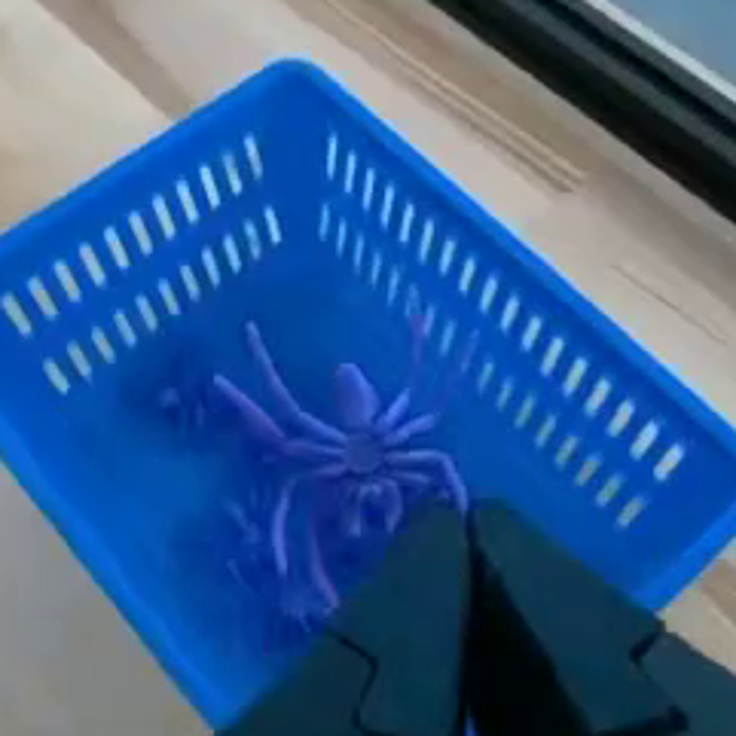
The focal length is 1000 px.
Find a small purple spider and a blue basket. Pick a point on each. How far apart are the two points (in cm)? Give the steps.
Small purple spider: pixel (349, 453), depth ≈ 26.1 cm
Blue basket: pixel (276, 224), depth ≈ 27.4 cm
Difference across the image ≈ 6.5 cm
Depth difference = 27.4 - 26.1 = 1.3 cm
Total distance = sqrt(difference across the image^2 + depth difference^2) = sqrt(6.5^2 + 1.3^2) = 6.6 cm
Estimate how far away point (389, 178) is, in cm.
24.2
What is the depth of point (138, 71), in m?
0.32
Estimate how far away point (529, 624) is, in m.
0.08
